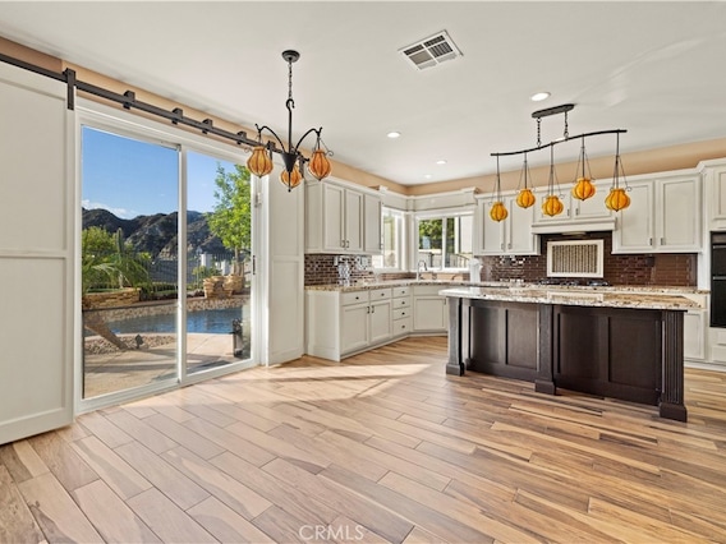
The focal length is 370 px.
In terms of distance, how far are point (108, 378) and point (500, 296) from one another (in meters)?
3.63

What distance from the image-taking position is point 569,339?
11.8 ft

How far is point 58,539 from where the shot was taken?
1572mm

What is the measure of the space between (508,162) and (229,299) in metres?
4.49

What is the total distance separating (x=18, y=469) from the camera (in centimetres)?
208

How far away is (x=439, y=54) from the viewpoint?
276 centimetres

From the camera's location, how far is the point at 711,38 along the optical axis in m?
2.69

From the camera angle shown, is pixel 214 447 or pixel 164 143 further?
pixel 164 143

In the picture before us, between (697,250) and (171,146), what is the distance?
6084 millimetres

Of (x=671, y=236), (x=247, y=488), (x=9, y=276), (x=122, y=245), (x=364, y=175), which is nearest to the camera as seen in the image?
(x=247, y=488)

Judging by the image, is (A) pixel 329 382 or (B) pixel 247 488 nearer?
(B) pixel 247 488

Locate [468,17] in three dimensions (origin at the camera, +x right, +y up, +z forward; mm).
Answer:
(653, 1595, 2368)

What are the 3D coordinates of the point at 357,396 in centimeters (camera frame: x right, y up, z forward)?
(-6, -114, 340)

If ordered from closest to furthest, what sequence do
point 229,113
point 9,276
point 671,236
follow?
point 9,276 < point 229,113 < point 671,236

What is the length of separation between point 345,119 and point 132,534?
12.4 ft

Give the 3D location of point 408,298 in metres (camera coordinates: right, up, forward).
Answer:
(0.72, -0.43, 6.11)

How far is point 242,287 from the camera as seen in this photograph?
4178 millimetres

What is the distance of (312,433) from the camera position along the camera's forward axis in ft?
8.61

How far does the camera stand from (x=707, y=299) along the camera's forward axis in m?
4.47

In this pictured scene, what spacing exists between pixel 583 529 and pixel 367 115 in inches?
144

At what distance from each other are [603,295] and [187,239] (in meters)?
4.01

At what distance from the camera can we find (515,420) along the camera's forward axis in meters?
2.91
